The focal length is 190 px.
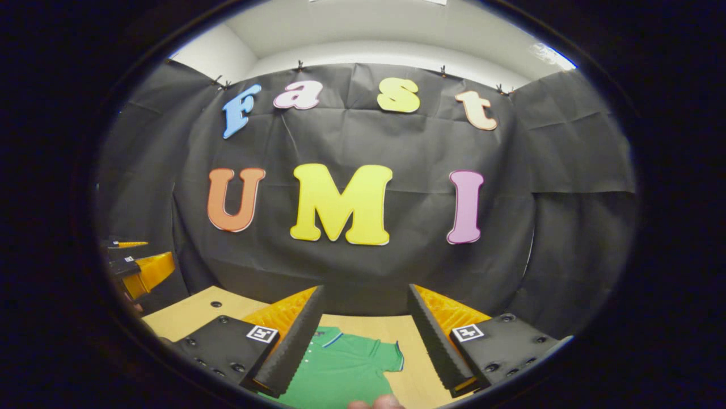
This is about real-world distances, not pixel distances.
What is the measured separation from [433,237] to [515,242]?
44.0 cm

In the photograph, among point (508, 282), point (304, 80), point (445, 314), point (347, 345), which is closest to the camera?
point (445, 314)

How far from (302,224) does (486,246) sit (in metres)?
0.73

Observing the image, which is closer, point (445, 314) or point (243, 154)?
point (445, 314)

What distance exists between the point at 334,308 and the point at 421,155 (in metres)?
0.76

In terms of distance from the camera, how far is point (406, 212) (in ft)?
2.04

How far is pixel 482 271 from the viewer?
23.95 inches

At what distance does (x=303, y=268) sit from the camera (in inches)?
23.66

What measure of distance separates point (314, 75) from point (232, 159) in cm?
65.1

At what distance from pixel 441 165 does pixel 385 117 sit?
335 millimetres

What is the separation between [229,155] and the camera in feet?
1.95

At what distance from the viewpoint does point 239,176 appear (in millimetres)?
598

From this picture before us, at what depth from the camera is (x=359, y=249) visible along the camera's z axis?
61.0 cm

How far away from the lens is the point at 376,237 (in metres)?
0.61

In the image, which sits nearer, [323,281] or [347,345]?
[347,345]

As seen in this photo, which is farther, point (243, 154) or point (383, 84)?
point (383, 84)

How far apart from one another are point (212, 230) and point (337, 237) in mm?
536

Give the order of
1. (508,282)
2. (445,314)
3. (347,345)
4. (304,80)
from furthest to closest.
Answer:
(304,80) > (508,282) > (347,345) > (445,314)

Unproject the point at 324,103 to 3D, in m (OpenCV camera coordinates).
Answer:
(-0.179, -0.546, 0.694)

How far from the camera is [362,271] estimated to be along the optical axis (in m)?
0.60

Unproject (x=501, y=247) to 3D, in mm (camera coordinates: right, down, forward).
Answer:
(595, 191, 608)

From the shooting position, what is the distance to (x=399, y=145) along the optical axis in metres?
0.67

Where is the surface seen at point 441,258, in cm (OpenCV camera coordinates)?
(29.0, 21.0, 61.3)
